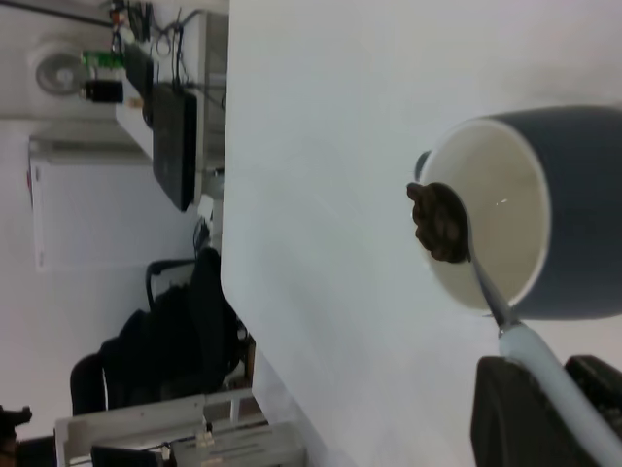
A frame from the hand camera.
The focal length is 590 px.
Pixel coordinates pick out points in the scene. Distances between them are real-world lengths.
From point [114, 365] to point [38, 211] it is 3 ft.
The difference in camera distance, point [117, 141] minus point [482, 197], is 9 ft.
Point [221, 32] is at a depth of 4 ft.
The photo places point [38, 211] at a depth of 9 ft.
The vector from point [221, 32] to point [464, 336] has a length of 3 ft.
